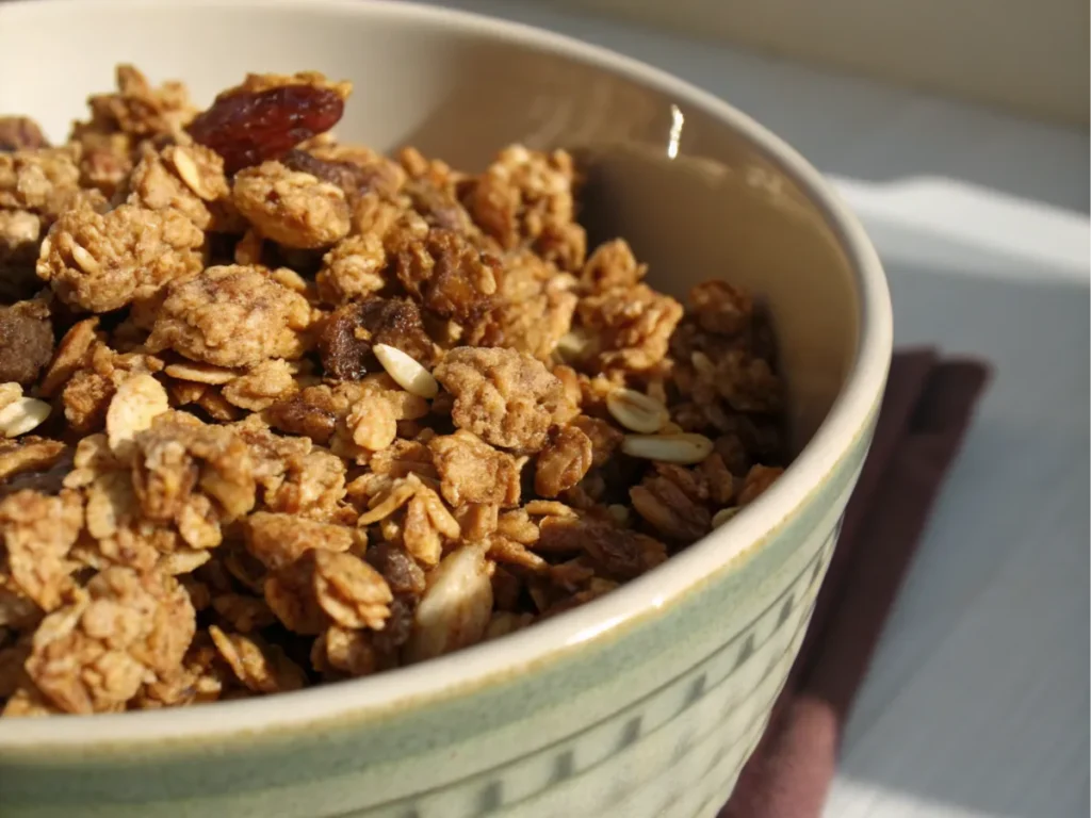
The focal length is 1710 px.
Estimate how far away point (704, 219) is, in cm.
26.7
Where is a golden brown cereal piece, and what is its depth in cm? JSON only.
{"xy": [111, 641], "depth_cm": 18.2}
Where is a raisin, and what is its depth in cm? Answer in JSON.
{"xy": [265, 123], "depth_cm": 24.7}
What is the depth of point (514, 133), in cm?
29.0
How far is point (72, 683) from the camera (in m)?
0.18
